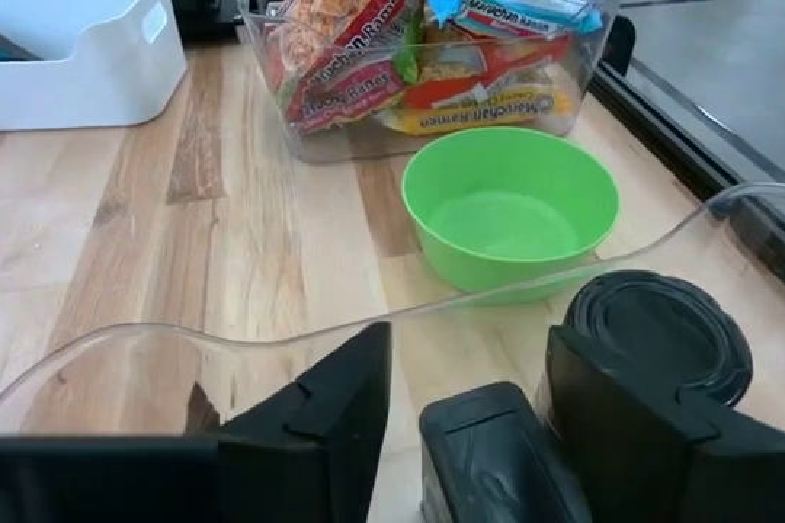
If x were measured leftward from the right edge, which of the dark round lid and the image centre would have the higher x, the centre or the object?
(a) the object
(b) the centre
(b) the centre
If air were blown at the dark round lid from the photo's middle outward, which way would the dark round lid be pushed, left or right?
(a) right
(b) left
(a) right
